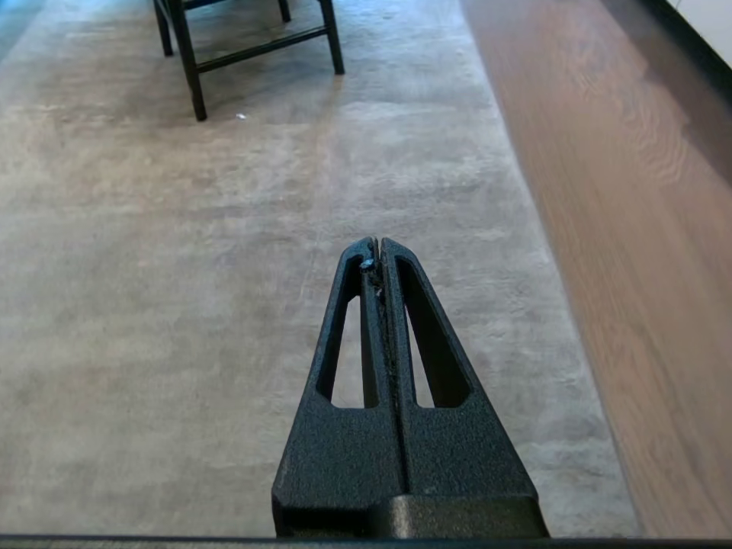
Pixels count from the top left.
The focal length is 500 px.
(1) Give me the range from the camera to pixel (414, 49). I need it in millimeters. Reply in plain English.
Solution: From the lens, pixel (414, 49) is about 1427 mm away.
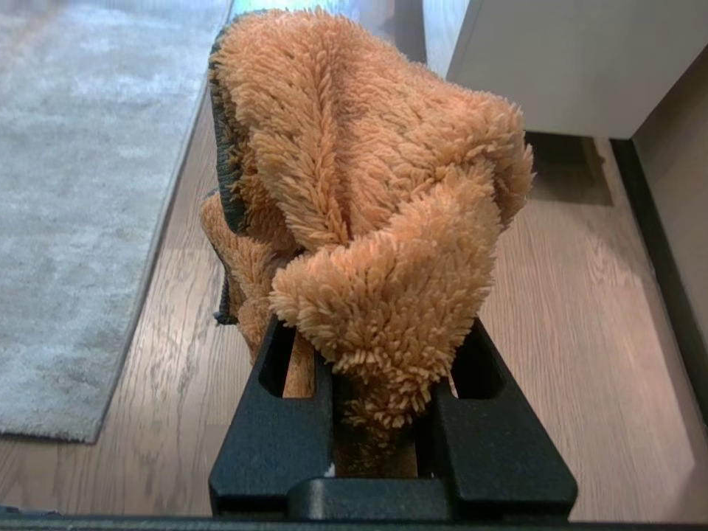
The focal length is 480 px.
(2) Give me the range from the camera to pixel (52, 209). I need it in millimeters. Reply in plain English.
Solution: From the lens, pixel (52, 209) is about 830 mm away.
